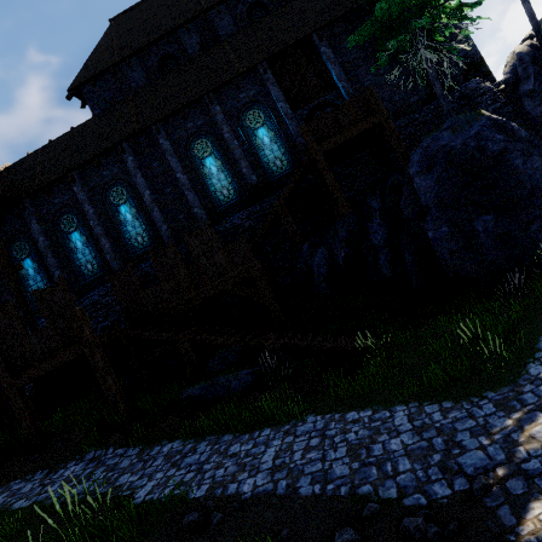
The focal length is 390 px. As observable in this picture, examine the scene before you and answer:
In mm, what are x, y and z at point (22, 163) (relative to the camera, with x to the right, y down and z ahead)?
(-13862, -6042, 22185)

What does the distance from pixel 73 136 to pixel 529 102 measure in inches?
884

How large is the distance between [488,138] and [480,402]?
9.20m

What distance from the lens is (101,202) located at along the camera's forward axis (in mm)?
20204

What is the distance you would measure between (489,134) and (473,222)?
9.84ft

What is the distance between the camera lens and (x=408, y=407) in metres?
8.19

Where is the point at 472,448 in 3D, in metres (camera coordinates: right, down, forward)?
(3.18, 2.78, 6.06)

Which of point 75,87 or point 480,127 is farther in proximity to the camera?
point 75,87

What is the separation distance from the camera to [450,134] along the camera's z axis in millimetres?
13017

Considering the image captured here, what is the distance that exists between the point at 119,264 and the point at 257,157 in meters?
8.64

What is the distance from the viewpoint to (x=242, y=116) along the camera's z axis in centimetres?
1909

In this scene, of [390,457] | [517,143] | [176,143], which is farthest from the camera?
[176,143]

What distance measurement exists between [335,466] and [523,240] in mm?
10369

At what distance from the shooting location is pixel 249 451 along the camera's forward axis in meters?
8.74

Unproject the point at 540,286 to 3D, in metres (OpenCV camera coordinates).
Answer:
(8.28, 0.45, 11.50)

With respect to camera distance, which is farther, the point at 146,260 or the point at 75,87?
the point at 75,87

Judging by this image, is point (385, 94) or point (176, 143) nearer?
point (385, 94)

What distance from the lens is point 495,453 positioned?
5746 mm

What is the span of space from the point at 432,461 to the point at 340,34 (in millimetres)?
18902

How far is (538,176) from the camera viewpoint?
483 inches

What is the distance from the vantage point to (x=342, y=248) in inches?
633

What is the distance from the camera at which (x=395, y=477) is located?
242 inches

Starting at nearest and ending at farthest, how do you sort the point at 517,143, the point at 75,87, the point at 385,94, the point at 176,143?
the point at 517,143, the point at 385,94, the point at 176,143, the point at 75,87
